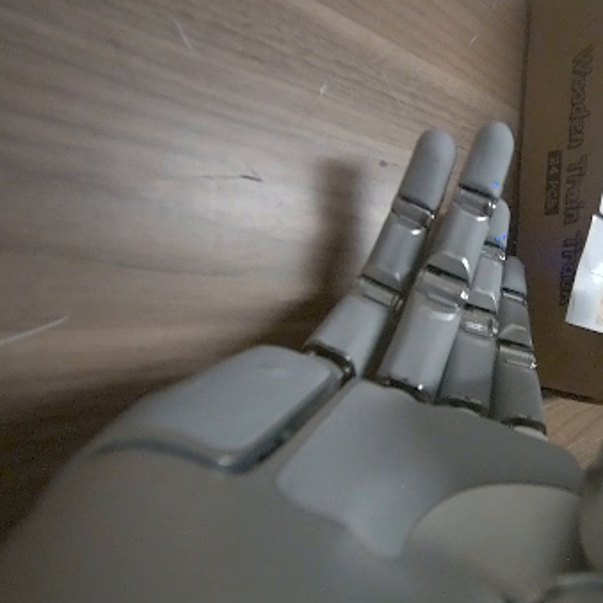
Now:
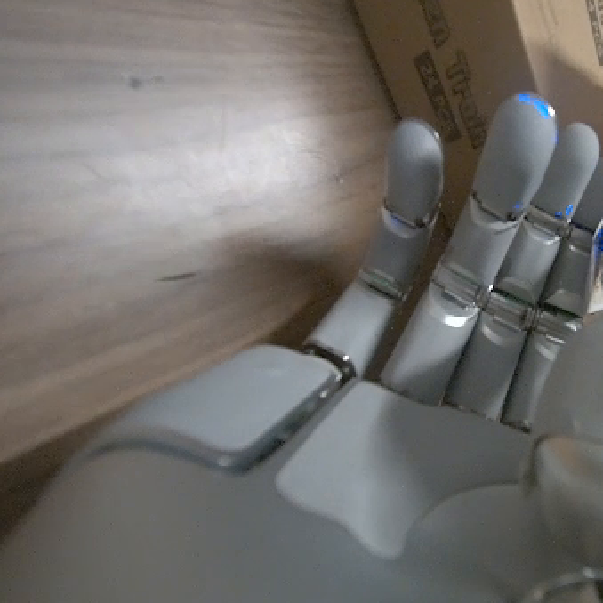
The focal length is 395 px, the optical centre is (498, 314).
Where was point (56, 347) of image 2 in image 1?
[283, 304]
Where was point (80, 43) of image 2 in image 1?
[368, 134]
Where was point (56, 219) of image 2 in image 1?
[316, 226]
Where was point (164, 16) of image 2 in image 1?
[412, 129]
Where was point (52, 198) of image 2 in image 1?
[319, 214]
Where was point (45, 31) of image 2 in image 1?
[355, 123]
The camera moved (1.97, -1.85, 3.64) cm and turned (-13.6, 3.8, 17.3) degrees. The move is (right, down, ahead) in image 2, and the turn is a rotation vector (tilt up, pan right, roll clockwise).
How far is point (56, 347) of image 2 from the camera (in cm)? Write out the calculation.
Same point in image 1: (283, 304)
Lens distortion: small
With the camera's turn undone = (283, 304) rotated by (13.6, -3.8, -17.3) degrees = (237, 280)
Disparity in x = 237 − 56 = 181 px
Pixels from centre = 237 − 498 = -261 px
Depth = (focal length × move right − pixels from centre × move ahead) ÷ disparity = (395 × 1.97 − (-261) × 3.64) ÷ 181 = (778.15 − (-950.04)) ÷ 181 = 1728.19 ÷ 181 = 9.5 cm
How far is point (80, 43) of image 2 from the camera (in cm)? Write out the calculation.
Same point in image 1: (368, 134)
Lens distortion: small, but non-square pixels can throw off triangulation
Estimated depth ≈ 9.8 cm
